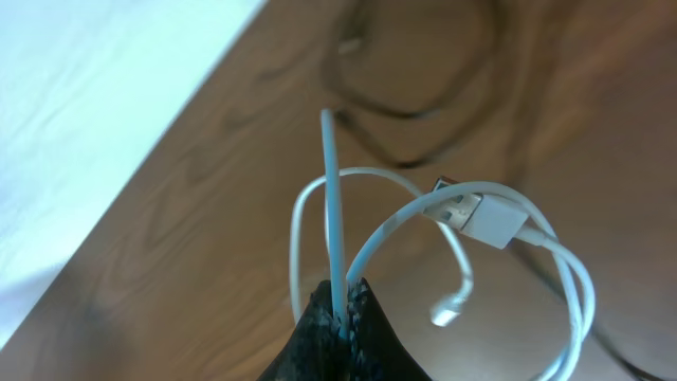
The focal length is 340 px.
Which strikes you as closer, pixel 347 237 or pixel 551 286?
pixel 551 286

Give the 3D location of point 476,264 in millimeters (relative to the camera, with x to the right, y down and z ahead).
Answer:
(133, 71, 322)

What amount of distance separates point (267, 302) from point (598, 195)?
36.0 cm

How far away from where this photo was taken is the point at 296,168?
1.341 feet

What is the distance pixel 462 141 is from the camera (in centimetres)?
33.0

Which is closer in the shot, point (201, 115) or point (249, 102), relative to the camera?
point (249, 102)

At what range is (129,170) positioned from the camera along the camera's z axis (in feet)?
1.74

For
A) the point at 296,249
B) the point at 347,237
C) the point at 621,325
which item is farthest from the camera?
the point at 296,249

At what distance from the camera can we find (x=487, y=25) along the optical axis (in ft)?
1.06

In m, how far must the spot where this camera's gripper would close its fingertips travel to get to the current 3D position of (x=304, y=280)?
0.32

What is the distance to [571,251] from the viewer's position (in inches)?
11.40

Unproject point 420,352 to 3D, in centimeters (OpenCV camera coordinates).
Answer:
(8.5, 16.4, 34.3)

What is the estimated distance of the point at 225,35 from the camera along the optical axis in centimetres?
44.1

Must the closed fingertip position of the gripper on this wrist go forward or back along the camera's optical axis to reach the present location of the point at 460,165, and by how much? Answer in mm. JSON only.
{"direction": "forward", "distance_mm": 235}

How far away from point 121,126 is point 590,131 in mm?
529

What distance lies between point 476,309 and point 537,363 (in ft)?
0.21

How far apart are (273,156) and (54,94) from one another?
242 mm

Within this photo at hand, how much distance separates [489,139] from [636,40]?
0.430 feet

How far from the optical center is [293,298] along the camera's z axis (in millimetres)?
406

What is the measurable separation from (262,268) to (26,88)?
312 mm

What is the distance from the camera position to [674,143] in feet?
0.86

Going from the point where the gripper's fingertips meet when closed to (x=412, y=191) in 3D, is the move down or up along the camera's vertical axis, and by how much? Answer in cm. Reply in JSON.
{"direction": "up", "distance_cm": 3.3}

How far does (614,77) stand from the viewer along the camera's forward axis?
11.03 inches

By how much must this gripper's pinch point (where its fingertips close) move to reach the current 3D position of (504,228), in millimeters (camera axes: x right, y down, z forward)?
(69, -19, 45)

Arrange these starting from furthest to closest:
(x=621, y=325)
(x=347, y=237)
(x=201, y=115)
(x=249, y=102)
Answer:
(x=201, y=115) → (x=249, y=102) → (x=347, y=237) → (x=621, y=325)

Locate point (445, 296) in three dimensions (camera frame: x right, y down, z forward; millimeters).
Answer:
(108, 105, 333)

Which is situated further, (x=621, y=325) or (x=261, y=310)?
(x=261, y=310)
